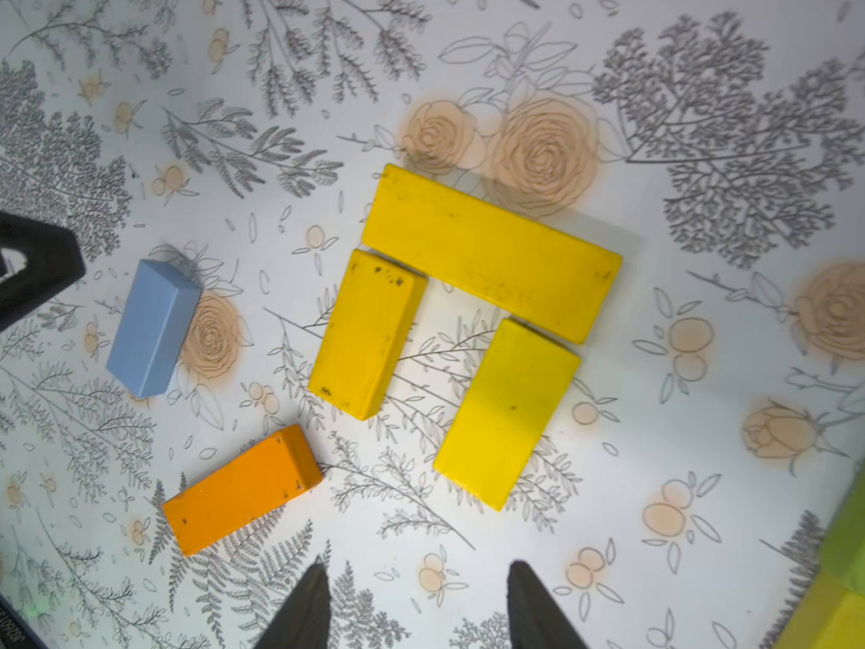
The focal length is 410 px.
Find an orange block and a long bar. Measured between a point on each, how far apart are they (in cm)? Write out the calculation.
Orange block: pixel (243, 488), depth ≈ 19.0 cm
Long bar: pixel (492, 252), depth ≈ 14.3 cm
Difference across the image ≈ 14.0 cm
Depth difference = 19.0 - 14.3 = 4.7 cm
Distance = sqrt(difference across the image^2 + depth difference^2) = sqrt(14.0^2 + 4.7^2) = 14.8 cm
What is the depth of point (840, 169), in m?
0.122
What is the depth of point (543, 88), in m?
0.147
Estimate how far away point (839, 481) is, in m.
0.127
